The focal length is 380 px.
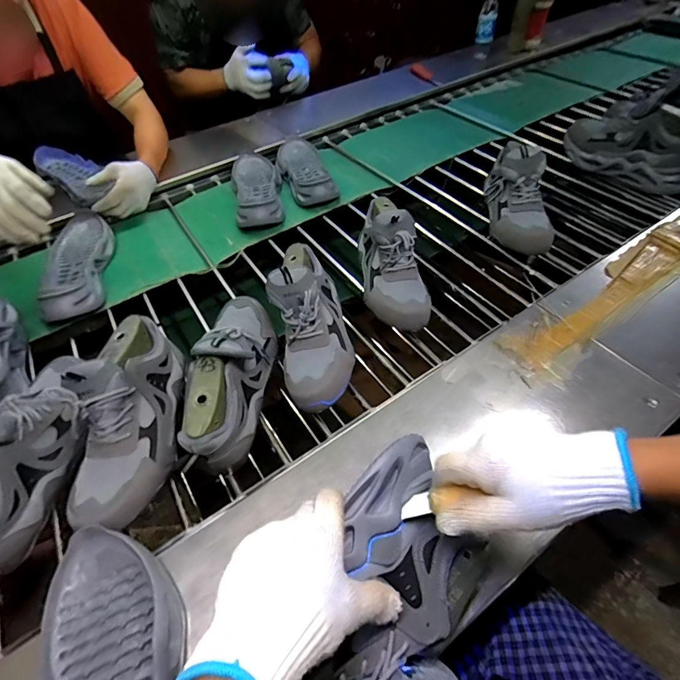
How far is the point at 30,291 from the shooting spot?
0.73 metres

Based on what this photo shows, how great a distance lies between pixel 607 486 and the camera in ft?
0.94

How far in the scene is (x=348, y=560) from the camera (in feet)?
1.06

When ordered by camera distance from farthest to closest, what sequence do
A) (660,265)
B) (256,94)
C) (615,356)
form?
(256,94)
(660,265)
(615,356)

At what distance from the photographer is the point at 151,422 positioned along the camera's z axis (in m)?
0.51

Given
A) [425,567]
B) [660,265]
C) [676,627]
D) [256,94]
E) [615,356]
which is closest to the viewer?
[425,567]

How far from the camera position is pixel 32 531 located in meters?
0.47

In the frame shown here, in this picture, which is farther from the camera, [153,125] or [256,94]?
[256,94]

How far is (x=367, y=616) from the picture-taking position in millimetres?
286

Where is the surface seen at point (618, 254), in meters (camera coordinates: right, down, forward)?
(0.493, -0.152, 0.679)

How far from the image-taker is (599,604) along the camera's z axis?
0.96m

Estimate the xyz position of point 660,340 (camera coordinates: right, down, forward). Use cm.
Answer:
(47.2, 0.1, 56.5)

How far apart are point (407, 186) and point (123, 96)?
0.78 metres

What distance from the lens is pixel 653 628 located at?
910mm

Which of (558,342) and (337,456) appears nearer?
(337,456)

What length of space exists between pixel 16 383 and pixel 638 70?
6.956ft

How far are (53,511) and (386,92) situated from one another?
1.48 m

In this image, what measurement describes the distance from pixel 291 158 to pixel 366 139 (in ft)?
0.84

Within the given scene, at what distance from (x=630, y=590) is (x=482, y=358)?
89.5 cm

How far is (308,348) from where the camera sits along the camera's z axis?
21.99 inches

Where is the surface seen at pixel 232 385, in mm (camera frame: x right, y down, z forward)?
(-137, 57, 488)

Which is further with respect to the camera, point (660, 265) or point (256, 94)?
point (256, 94)

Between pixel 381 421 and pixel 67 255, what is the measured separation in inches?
29.63
